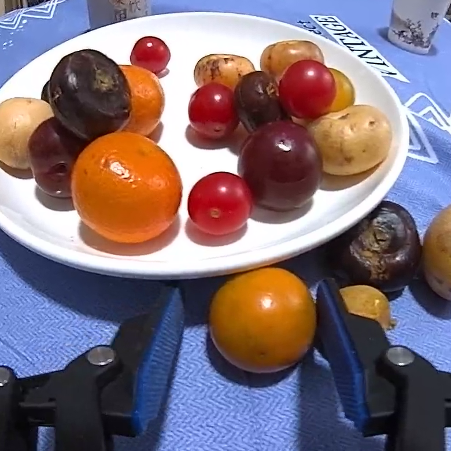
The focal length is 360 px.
(1) If this photo were rotated a quarter turn clockwise, would the red cherry tomato @ column 220, row 202 end up above or below the paper cup?
Solution: above
(2) Knock the small orange fruit @ column 126, row 189 into the paper cup: which way does the paper cup go on camera, left or right?
Solution: right
(3) Moving a pointer rightward across the image, is the red cherry tomato @ column 220, row 202 reached after the small orange fruit @ column 126, row 189?
Solution: yes
(4) Does `assert z(the small orange fruit @ column 126, row 189) <= z(the paper cup)` pass, with z the distance along the camera's optical axis?
Solution: yes
(5) If a portrait-mode effect kept the foreground crisp and blurred the background, which of the red cherry tomato @ column 220, row 202 or the paper cup would end up sharper?
Solution: the red cherry tomato
